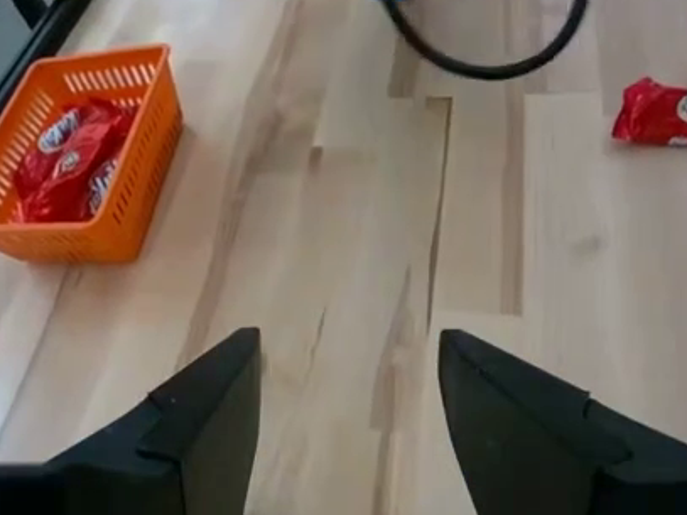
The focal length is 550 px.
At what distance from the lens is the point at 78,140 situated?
341 millimetres

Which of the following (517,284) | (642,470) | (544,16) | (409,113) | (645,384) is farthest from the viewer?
(544,16)

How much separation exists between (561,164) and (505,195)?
37 millimetres

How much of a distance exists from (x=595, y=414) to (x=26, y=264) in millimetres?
374

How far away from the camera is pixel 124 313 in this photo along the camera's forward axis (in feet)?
1.043

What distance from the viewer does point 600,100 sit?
34.0 cm

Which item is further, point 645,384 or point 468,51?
point 468,51

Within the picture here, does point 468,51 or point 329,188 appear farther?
point 468,51

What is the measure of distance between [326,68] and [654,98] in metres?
0.212

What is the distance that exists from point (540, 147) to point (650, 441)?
28.7cm

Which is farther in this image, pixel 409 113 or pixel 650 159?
pixel 409 113

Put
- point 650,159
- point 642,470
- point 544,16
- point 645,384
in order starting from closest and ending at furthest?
point 642,470 → point 645,384 → point 650,159 → point 544,16

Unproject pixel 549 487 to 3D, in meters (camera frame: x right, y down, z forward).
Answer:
(0.025, 0.029, 0.070)

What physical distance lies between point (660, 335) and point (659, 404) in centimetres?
3.3

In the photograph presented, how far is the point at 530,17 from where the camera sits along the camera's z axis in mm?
391

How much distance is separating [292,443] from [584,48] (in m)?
0.308

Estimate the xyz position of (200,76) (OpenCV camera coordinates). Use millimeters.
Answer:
(-115, -143, 426)

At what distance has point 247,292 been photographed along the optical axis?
1.018 ft

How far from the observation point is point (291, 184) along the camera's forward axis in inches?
13.71

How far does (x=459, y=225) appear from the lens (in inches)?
12.22

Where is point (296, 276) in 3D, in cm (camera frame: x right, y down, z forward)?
(-2.8, 1.1, 31.1)

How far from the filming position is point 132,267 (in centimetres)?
33.5

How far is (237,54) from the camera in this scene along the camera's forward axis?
1.421 ft
